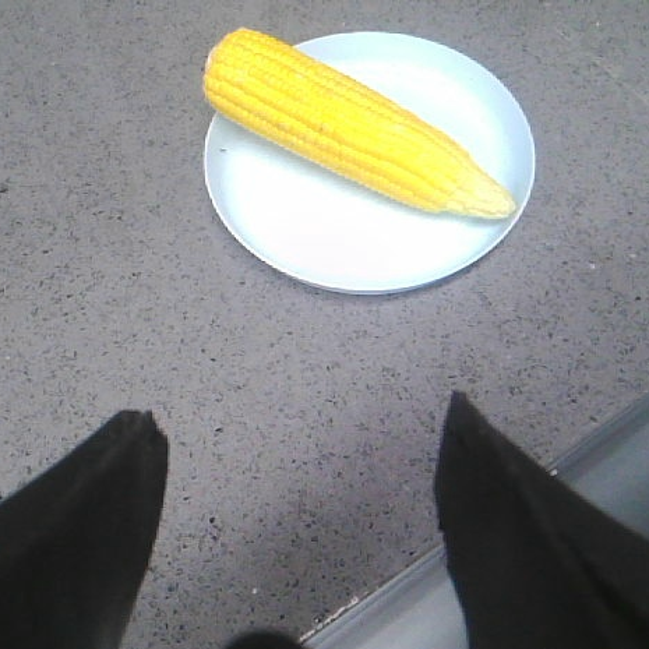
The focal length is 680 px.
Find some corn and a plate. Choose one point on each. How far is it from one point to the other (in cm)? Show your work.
Corn: at (264, 84), depth ~ 35.8 cm
Plate: at (335, 236), depth ~ 37.2 cm
Gap in the image plane ~ 8.7 cm
Depth gap = 37.2 - 35.8 = 1.4 cm
Straight-line distance = sqrt(gap in the image plane**2 + depth gap**2) = sqrt(8.7**2 + 1.4**2) = 8.8 cm
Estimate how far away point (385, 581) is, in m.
0.295
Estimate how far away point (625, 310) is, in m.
0.350
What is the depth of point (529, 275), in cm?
36.1
